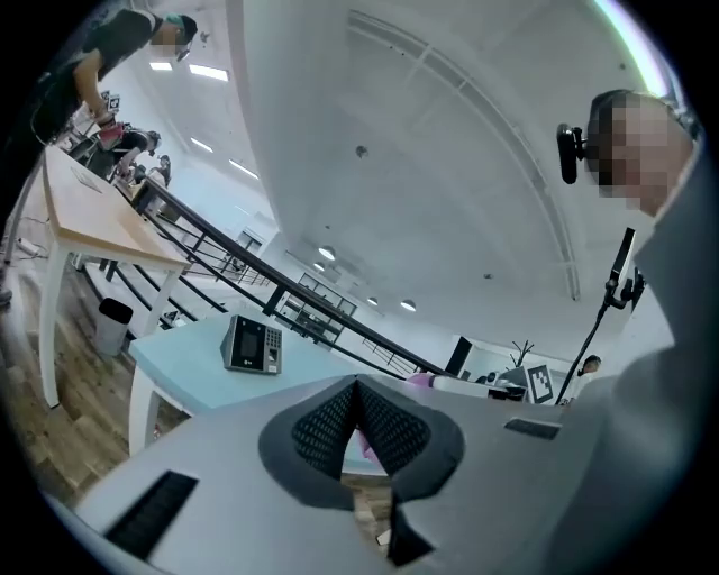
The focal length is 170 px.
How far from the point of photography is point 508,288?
2.711 meters

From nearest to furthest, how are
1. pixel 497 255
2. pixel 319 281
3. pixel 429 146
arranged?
pixel 429 146
pixel 497 255
pixel 319 281

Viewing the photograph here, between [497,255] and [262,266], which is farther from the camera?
[497,255]

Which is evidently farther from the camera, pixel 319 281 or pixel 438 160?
pixel 319 281

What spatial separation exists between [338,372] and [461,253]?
10.207 ft

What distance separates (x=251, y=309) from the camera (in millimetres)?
845

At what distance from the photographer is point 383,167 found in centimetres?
237.2

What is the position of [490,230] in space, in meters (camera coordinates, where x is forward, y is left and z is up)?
(2.186, -2.033, 0.914)

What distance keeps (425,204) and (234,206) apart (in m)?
5.633

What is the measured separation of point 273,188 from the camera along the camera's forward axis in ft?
8.964

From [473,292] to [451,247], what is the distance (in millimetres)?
1317

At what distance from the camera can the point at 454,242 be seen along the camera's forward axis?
2.795m

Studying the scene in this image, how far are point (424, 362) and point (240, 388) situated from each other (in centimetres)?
148.4

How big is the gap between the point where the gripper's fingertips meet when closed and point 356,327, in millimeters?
1115

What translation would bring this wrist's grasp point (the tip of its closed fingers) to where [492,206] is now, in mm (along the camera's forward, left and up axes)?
(1774, -1856, 1226)

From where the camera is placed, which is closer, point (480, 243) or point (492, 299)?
point (480, 243)

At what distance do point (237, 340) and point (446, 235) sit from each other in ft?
10.663

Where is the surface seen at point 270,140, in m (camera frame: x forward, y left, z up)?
(1.706, 1.218, 2.023)

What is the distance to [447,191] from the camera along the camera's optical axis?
2.136 m

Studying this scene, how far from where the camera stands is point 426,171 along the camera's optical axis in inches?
81.34

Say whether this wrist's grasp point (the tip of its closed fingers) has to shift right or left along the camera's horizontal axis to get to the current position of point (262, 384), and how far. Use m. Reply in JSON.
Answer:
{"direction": "left", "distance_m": 0.243}

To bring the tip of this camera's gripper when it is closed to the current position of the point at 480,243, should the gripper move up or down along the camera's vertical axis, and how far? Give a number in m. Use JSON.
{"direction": "up", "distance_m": 0.839}

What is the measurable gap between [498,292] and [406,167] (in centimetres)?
299.7

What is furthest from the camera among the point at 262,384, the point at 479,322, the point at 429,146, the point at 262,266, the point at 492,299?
the point at 479,322

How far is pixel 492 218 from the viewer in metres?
2.021

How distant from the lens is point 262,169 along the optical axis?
6.999 feet

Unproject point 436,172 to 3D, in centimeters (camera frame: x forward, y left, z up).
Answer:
(199.8, -108.1, 165.4)
